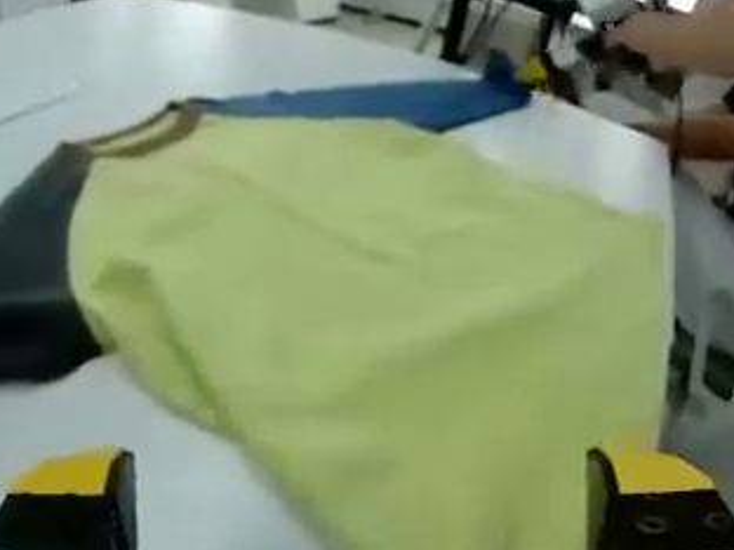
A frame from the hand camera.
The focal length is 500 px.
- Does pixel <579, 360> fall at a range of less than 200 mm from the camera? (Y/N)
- N.
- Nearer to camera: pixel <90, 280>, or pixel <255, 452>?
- Going with pixel <255, 452>.
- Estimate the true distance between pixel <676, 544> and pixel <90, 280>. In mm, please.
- Straight line: 256 mm.
